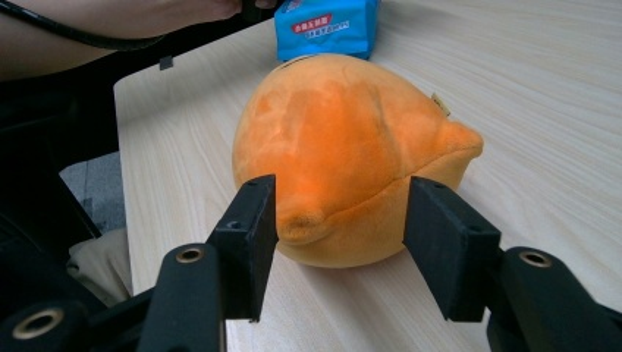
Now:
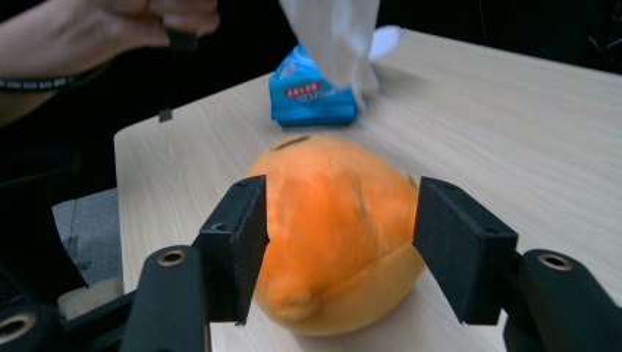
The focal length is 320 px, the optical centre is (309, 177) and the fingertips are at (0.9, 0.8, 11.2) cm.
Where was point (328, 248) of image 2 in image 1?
[343, 163]
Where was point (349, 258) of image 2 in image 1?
[368, 175]
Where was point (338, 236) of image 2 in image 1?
[354, 149]
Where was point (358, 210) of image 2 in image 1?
[378, 121]
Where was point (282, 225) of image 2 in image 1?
[289, 141]
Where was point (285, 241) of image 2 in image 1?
[293, 157]
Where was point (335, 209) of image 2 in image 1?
[351, 118]
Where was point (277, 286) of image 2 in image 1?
[285, 206]
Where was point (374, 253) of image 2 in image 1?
[397, 171]
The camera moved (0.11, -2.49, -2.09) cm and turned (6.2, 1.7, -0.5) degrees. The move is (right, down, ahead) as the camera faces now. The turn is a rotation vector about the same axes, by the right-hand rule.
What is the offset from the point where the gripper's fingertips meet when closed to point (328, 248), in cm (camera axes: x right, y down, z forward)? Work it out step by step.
Match in image 1: (343, 163)
Lens distortion: small
Without the rotation = (343, 163) rotated by (-6.2, -1.7, 0.5) degrees = (333, 198)
Parallax in y = 198 - 248 = -50 px
Pixels from centre = 198 - 177 = 21 px
Depth = (focal length * move down - pixels from centre * move ahead) / parallax = (320 * (-2.49) - 21 * (-2.09)) / (-50) = (-796.8 - (-43.89)) / (-50) = -752.91 / (-50) = 15.1 cm
Right of the camera = (x - centre x) * depth / focal length = (328 - 309) * 15.1 / 320 = 0.9 cm
Down from the camera = (y - centre y) * depth / focal length = (248 - 177) * 15.1 / 320 = 3.4 cm
Offset = (right, down, depth) - fingertips = (0.9, 3.4, 15.1) - (0.9, 0.8, 11.2) = (0.0, 2.6, 3.9) cm
Would closing now pinch that exact spot? no
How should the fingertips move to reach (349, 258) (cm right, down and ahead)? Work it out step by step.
Match in image 1: (368, 175)
Lens distortion: small
Without the rotation = (368, 175) rotated by (-6.2, -1.7, 0.5) degrees = (358, 210)
Parallax in y = 210 - 258 = -48 px
Pixels from centre = 210 - 177 = 33 px
Depth = (focal length * move down - pixels from centre * move ahead) / parallax = (320 * (-2.49) - 33 * (-2.09)) / (-48) = (-796.8 - (-68.97)) / (-48) = -727.83 / (-48) = 15.2 cm
Right of the camera = (x - centre x) * depth / focal length = (349 - 309) * 15.2 / 320 = 1.9 cm
Down from the camera = (y - centre y) * depth / focal length = (258 - 177) * 15.2 / 320 = 3.8 cm
Offset = (right, down, depth) - fingertips = (1.9, 3.8, 15.2) - (0.9, 0.8, 11.2) = (1.0, 3.0, 4.0) cm
Would closing now pinch that exact spot? no
